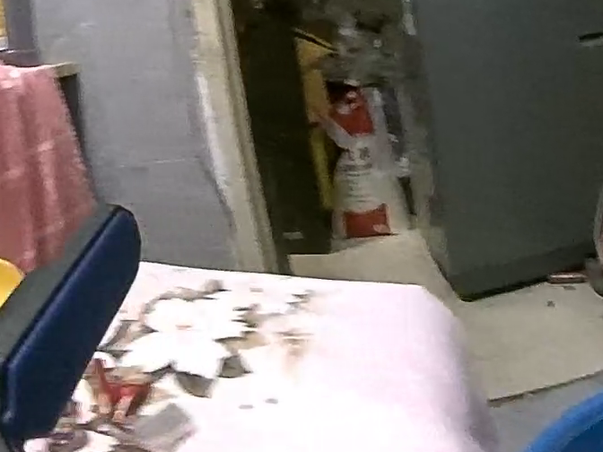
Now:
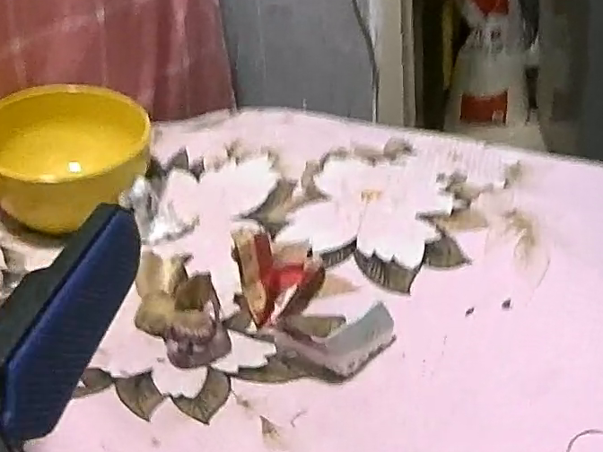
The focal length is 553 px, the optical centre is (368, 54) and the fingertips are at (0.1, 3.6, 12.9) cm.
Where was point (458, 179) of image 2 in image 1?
[251, 309]
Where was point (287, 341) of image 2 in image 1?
[116, 431]
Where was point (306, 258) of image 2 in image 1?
[139, 376]
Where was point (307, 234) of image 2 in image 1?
[140, 359]
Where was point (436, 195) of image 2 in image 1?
[231, 323]
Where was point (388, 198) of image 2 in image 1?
[196, 328]
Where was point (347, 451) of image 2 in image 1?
out of view
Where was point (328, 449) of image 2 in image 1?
out of view
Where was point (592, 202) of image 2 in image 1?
[364, 316]
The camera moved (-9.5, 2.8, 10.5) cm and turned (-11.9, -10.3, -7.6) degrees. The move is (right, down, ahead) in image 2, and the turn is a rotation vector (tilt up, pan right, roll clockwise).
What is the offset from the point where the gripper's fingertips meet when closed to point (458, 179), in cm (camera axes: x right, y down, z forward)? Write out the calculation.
Same point in image 1: (251, 309)
Lens distortion: too large to triangulate
Depth ≈ 35.2 cm
Right of the camera ≈ 5.9 cm
Down from the camera ≈ 8.2 cm
From the fingertips = (right, down, depth) - fingertips = (5.9, 8.2, 35.2) - (0.1, 3.6, 12.9) = (5.8, 4.6, 22.3) cm
If I closed now, would that point be between the fingertips? no
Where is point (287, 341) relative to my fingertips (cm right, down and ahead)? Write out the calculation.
Same point in image 1: (116, 431)
Lens distortion: too large to triangulate
Depth ≈ 22.1 cm
Right of the camera ≈ -3.6 cm
Down from the camera ≈ 12.8 cm
From the fingertips = (right, down, depth) - fingertips = (-3.6, 12.8, 22.1) - (0.1, 3.6, 12.9) = (-3.7, 9.2, 9.2) cm
If I closed now, would that point be between the fingertips? no
